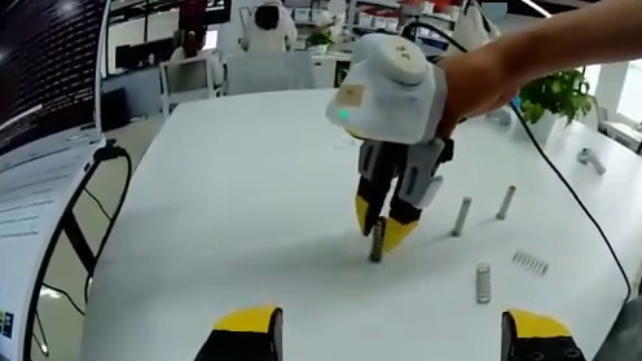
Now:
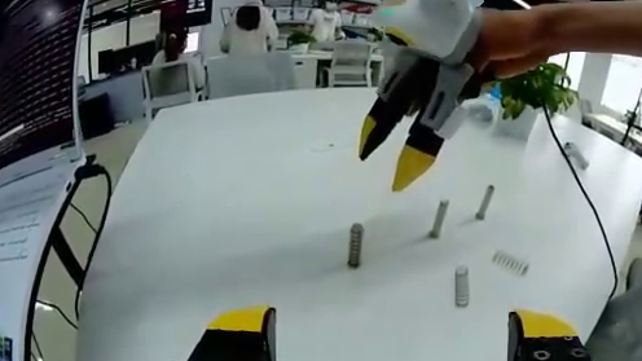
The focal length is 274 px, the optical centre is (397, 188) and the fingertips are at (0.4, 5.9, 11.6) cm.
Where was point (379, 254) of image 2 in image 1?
[401, 250]
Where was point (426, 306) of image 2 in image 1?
[445, 303]
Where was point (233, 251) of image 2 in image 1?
[248, 245]
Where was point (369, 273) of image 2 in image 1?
[389, 269]
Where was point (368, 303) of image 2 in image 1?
[387, 298]
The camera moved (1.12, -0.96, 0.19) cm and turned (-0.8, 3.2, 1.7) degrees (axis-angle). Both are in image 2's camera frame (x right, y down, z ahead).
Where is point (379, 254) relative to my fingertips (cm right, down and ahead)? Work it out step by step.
In image 1: (401, 250)
Lens distortion: small
Without the rotation = (401, 250) rotated by (0.8, -3.2, -1.7) degrees = (387, 246)
Parallax in x = 387 - 379 = 8 px, too small to triangulate
Depth ≈ 33.3 cm
Right of the camera ≈ -2.2 cm
Down from the camera ≈ 8.2 cm
From the fingertips = (right, down, depth) - fingertips = (-2.2, 8.2, 33.3) - (0.4, 5.9, 11.6) = (-2.6, 2.3, 21.7) cm
Between the fingers? no
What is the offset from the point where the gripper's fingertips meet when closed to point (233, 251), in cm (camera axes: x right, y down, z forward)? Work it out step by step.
In image 1: (248, 245)
Lens distortion: too large to triangulate
Depth ≈ 28.8 cm
Right of the camera ≈ -20.2 cm
Down from the camera ≈ 7.8 cm
From the fingertips = (right, down, depth) - fingertips = (-20.2, 7.8, 28.8) - (0.4, 5.9, 11.6) = (-20.6, 1.9, 17.2) cm
Between the fingers? no
